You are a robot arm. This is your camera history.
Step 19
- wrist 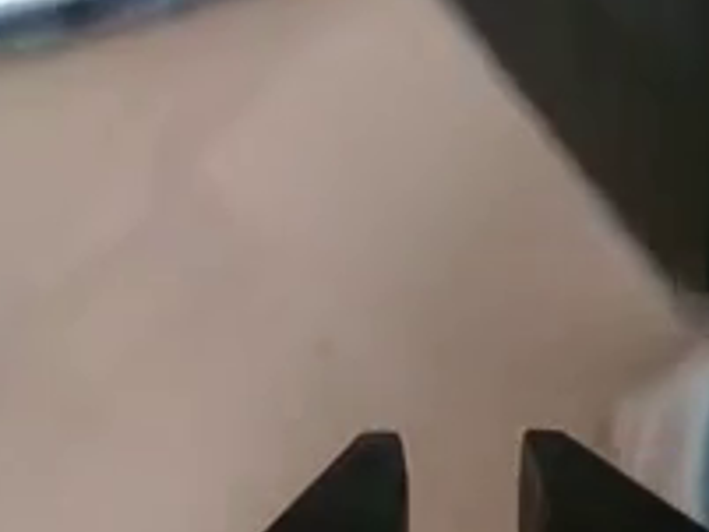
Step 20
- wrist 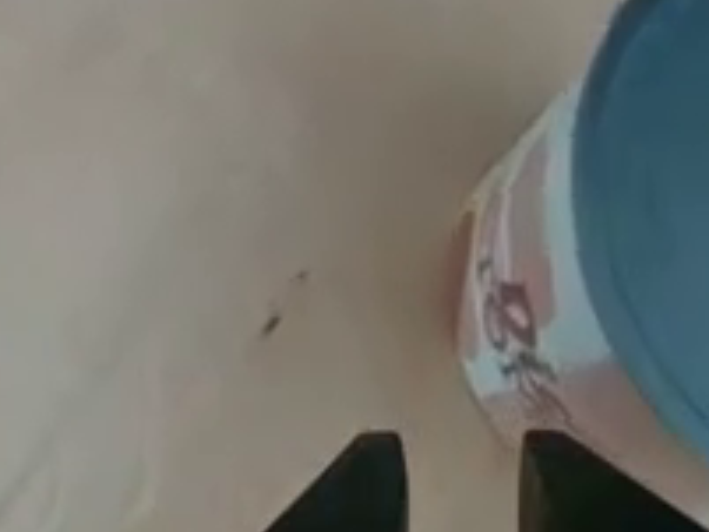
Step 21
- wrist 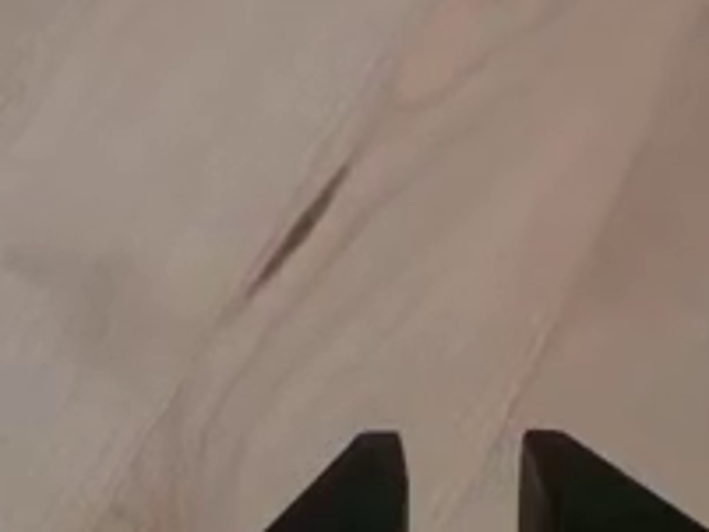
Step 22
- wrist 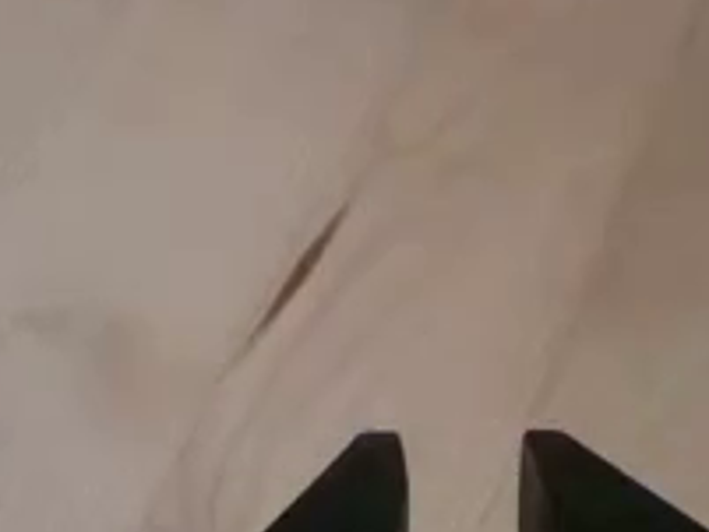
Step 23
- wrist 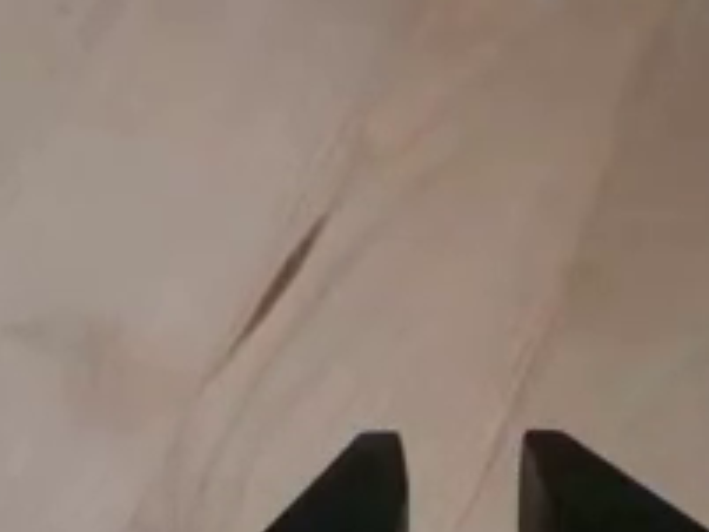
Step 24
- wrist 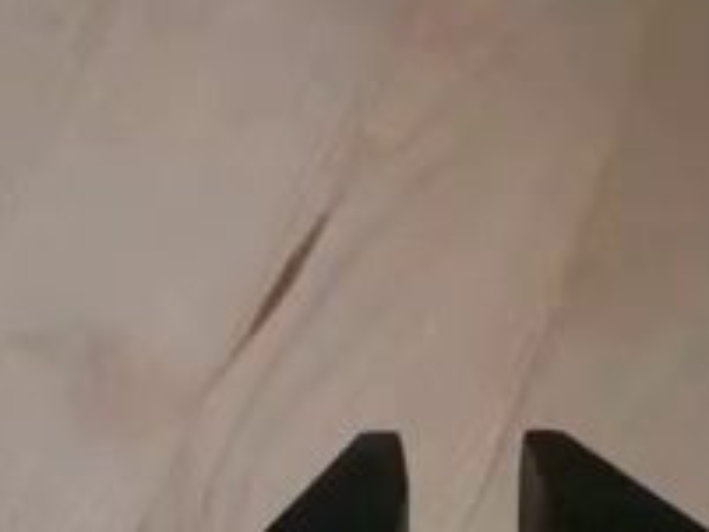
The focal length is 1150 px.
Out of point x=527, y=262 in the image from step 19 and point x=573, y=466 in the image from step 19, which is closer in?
Point x=573, y=466 in the image from step 19.
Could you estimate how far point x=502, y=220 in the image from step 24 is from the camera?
Around 19.8 centimetres.
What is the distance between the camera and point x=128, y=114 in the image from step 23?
Around 19.4 centimetres.
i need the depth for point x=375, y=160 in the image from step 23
Around 19.8 centimetres.
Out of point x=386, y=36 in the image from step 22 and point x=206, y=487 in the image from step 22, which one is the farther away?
Point x=386, y=36 in the image from step 22.
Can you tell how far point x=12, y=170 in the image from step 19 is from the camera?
Around 18.0 centimetres.
